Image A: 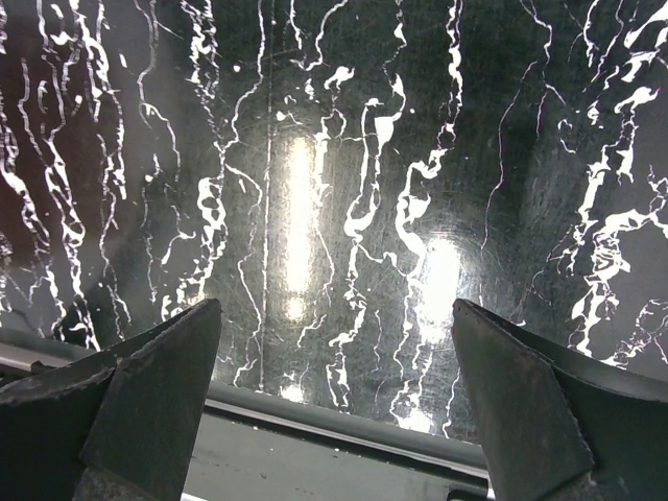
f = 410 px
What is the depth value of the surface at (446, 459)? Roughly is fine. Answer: 371 mm.
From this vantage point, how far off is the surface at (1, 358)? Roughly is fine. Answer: 485 mm.
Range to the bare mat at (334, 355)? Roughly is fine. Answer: 362 mm.
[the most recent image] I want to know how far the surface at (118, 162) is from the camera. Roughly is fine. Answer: 361 mm.
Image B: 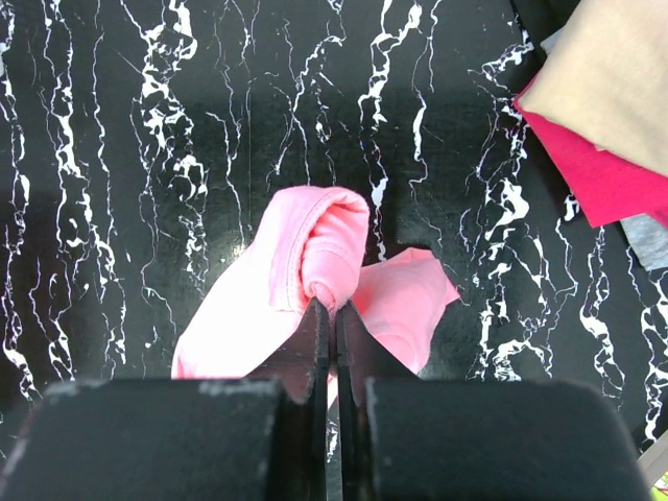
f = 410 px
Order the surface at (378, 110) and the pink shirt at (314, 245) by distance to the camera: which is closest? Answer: The pink shirt at (314, 245).
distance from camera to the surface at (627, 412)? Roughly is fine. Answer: 390 mm.
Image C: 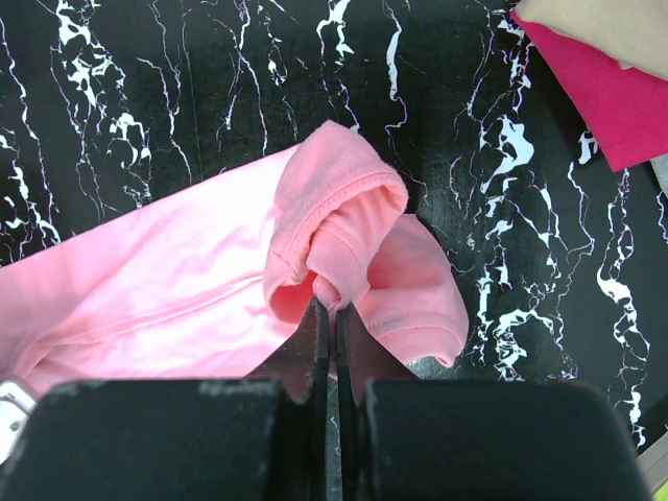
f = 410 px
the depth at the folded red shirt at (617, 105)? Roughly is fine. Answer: 259 mm.
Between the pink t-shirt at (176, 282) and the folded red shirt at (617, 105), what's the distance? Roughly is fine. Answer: 352 mm.
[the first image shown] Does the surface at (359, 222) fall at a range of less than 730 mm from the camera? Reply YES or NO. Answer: YES.
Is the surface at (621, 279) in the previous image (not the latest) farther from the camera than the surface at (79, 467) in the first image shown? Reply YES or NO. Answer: YES.
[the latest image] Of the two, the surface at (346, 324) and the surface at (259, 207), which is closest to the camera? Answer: The surface at (346, 324).
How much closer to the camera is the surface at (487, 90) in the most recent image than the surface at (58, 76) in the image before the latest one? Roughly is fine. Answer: 109 mm.
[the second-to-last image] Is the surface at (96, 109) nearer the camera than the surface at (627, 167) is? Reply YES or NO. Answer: NO.
